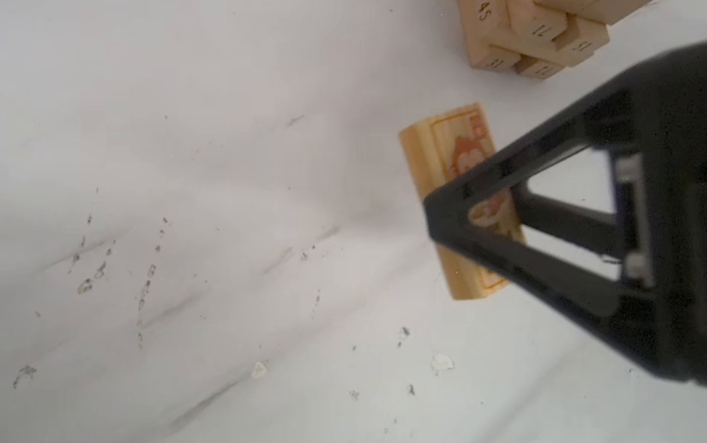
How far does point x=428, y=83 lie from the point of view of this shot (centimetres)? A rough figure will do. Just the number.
30
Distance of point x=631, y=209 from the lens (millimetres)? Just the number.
129
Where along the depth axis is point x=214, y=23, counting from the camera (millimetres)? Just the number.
228
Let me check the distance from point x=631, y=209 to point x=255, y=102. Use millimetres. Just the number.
154
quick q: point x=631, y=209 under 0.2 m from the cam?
Yep
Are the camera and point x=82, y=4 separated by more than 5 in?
Yep
